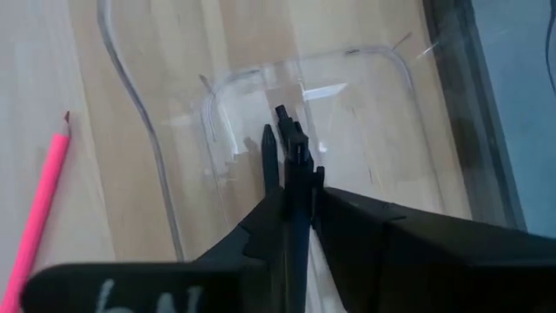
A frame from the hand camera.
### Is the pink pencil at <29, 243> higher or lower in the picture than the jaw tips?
In the picture, the pink pencil at <29, 243> appears lower than the jaw tips.

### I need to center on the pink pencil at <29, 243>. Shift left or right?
The pink pencil at <29, 243> lies to the gripper's left.

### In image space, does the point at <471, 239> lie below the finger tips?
Yes.

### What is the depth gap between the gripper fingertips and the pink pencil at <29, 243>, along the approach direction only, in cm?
The gripper's remaining advance to be level with the pink pencil at <29, 243> is 4.3 cm.

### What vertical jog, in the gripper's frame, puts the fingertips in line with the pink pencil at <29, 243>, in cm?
The up/down move of the end effector in its own frame that lines it up with the pink pencil at <29, 243> is 5.4 cm down.

